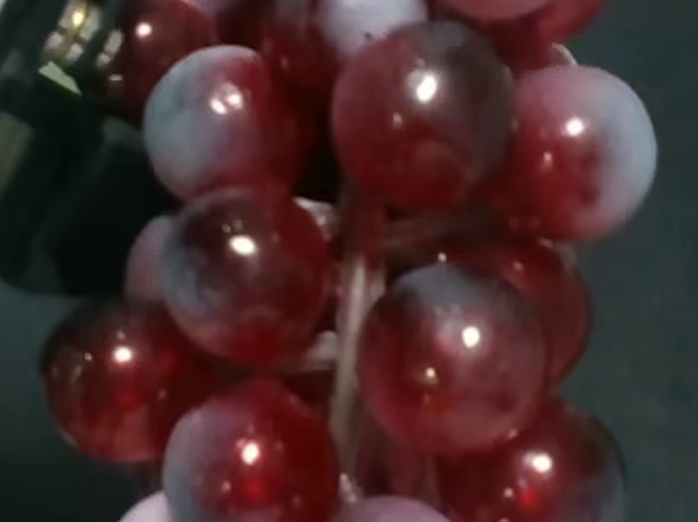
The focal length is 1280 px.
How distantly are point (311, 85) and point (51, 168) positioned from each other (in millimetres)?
40

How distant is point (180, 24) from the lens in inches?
6.36

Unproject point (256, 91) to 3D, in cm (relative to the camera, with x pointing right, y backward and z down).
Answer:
(-1.1, -14.7, -1.9)

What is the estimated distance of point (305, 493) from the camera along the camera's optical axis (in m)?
0.13

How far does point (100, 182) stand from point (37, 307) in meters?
0.24

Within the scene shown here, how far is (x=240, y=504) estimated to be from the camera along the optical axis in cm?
13.0

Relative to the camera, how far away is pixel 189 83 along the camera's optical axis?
0.15 metres

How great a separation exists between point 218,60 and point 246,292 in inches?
1.27

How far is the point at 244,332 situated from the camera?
0.437 ft

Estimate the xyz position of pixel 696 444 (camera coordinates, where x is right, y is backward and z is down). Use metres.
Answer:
(0.113, -0.428, 0.060)

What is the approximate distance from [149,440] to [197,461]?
0.054 feet

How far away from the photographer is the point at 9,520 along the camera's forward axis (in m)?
0.40

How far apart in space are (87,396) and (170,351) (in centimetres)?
1.0

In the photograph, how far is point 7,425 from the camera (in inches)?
15.60

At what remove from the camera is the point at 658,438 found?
426 mm

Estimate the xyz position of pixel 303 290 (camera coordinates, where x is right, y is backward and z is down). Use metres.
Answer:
(-0.005, -0.135, 0.003)

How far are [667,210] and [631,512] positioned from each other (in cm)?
9.9

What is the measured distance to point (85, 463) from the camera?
1.309 feet
